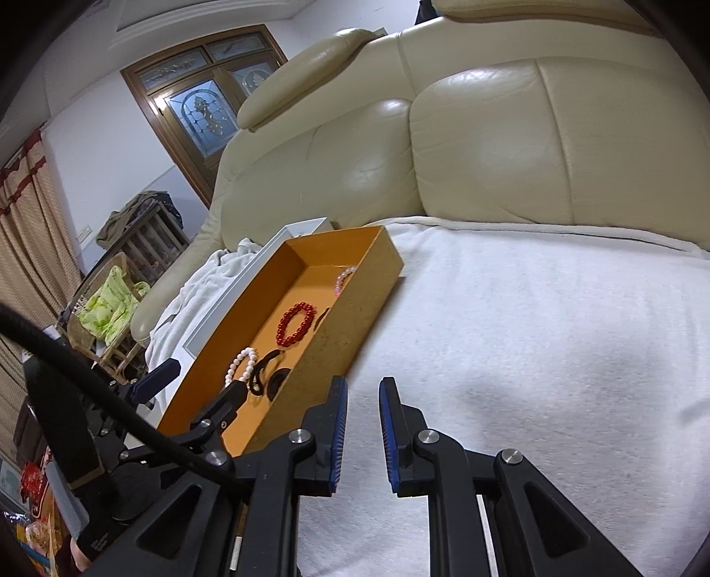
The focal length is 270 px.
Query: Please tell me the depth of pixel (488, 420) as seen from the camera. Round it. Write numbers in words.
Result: Seventeen centimetres
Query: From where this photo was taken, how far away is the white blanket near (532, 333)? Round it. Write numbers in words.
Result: Twenty centimetres
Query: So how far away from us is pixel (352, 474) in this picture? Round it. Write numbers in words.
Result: Nineteen centimetres
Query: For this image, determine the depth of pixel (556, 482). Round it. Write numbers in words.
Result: Eleven centimetres
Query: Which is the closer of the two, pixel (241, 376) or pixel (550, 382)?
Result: Pixel (550, 382)
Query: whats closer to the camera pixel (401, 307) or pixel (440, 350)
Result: Pixel (440, 350)
